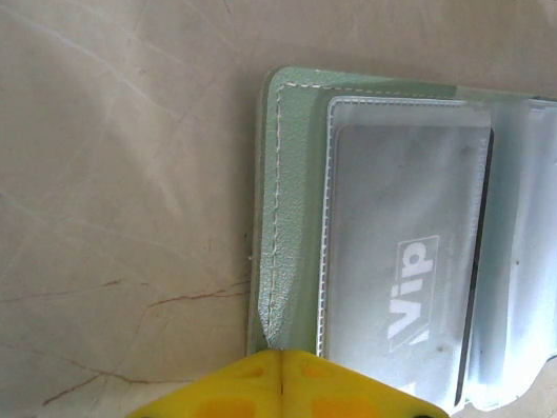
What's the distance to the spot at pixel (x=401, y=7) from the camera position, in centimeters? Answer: 10 cm
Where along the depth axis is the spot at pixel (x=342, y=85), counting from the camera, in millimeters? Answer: 84 mm
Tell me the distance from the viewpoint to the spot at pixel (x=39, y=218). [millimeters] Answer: 66 mm
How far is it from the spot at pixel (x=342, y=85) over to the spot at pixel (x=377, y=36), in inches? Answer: 1 in
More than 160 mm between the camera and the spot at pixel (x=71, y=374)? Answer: No
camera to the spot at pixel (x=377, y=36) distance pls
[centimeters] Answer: 10 cm
